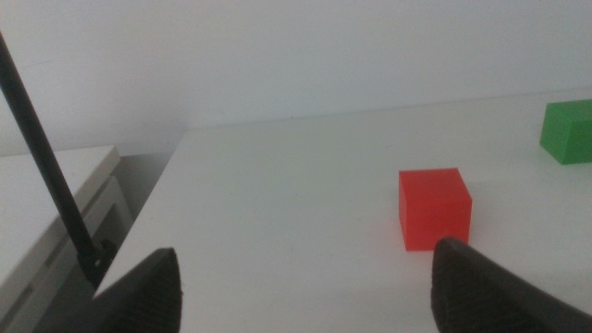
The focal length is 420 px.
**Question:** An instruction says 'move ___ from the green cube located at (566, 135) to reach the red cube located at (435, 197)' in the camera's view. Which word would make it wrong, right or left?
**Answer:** right

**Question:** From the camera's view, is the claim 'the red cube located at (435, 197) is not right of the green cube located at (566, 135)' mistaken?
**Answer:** no

